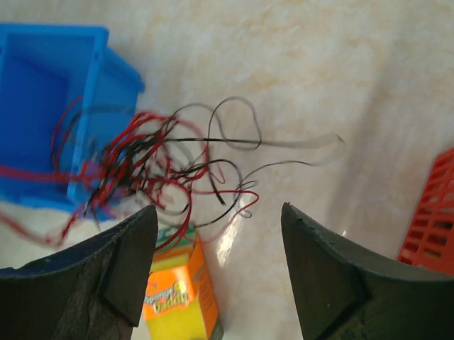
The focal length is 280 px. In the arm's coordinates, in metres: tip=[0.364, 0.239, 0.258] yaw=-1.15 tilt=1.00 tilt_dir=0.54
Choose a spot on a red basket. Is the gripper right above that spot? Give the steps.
Red basket: at (428, 247)
Going straight down, the gripper lands at: (255, 206)
Offset right in the image ≈ 0.176 m
Offset up in the image ≈ -0.039 m
Image right, in the arm's axes = (cos(yaw), sin(yaw)) = (cos(-1.15), sin(-1.15)) = (0.408, -0.913)
Image up, in the arm's axes = (-sin(yaw), cos(yaw)) = (0.913, 0.408)
Move = offset right × image right + offset up × image up = 0.176 × (0.408, -0.913) + (-0.039) × (0.913, 0.408) = (0.036, -0.177) m
Target = tip + move = (0.364, 0.239) + (0.036, -0.177) = (0.400, 0.062) m
Distance to move = √(0.036² + (-0.177)²) = 0.181 m
Lined up (within 0.02 m)? 0.181 ≥ 0.02, so no
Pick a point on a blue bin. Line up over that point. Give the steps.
Blue bin: at (52, 65)
Going straight down, the gripper lands at: (255, 206)
Offset right in the image ≈ -0.299 m
Offset up in the image ≈ 0.211 m
Image right, in the arm's axes = (cos(yaw), sin(yaw)) = (cos(-1.15), sin(-1.15)) = (0.408, -0.913)
Image up, in the arm's axes = (-sin(yaw), cos(yaw)) = (0.913, 0.408)
Move = offset right × image right + offset up × image up = -0.299 × (0.408, -0.913) + 0.211 × (0.913, 0.408) = (0.071, 0.359) m
Target = tip + move = (0.364, 0.239) + (0.071, 0.359) = (0.435, 0.598) m
Distance to move = √(0.071² + 0.359²) = 0.366 m
Lined up to begin with (within 0.02 m)? 0.366 ≥ 0.02, so no
